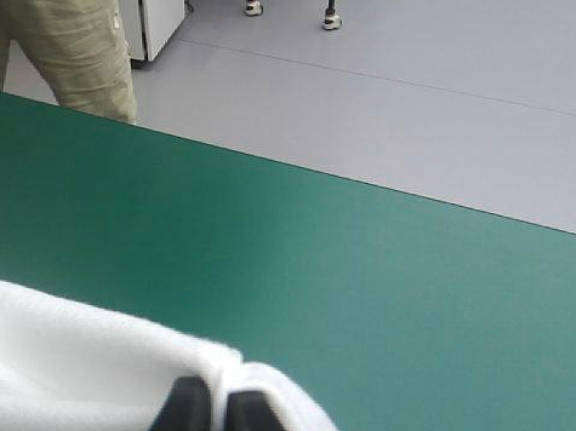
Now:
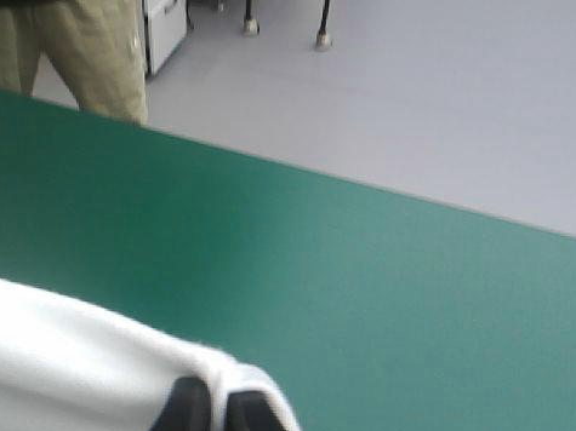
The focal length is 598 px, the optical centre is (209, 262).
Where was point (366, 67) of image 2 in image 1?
[378, 46]
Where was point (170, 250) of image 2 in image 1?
[152, 275]
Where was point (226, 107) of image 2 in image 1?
[229, 93]
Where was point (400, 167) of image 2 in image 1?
[417, 154]
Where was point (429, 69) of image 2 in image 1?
[446, 47]
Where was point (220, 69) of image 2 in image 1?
[222, 53]
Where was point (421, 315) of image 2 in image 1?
[468, 356]
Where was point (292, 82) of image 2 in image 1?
[299, 65]
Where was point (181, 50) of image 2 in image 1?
[180, 33]
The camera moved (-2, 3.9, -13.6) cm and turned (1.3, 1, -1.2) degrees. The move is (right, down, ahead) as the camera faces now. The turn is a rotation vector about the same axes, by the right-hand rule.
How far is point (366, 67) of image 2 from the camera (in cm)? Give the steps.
In image 1: (378, 46)
Lens distortion: small
Corrected for the turn = (378, 46) rotated by (-1.3, -1, 1.2) degrees = (370, 66)
Shift in x = 370 − 366 = 4 px, too small to triangulate
Depth ≈ 272.1 cm
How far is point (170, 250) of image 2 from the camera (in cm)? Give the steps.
In image 1: (152, 275)
Lens distortion: small
Corrected for the turn = (152, 275) rotated by (-1.3, -1, 1.2) degrees = (141, 287)
Shift in y = 287 − 250 = 37 px
Pixels from centre = 287 − 262 = 25 px
Depth = (focal length × move down − pixels from centre × move ahead) ÷ shift = (598 × 3.9 − 25 × (-13.6)) ÷ 37 = (2332.2 − (-340)) ÷ 37 = 2672.2 ÷ 37 = 72.2 cm
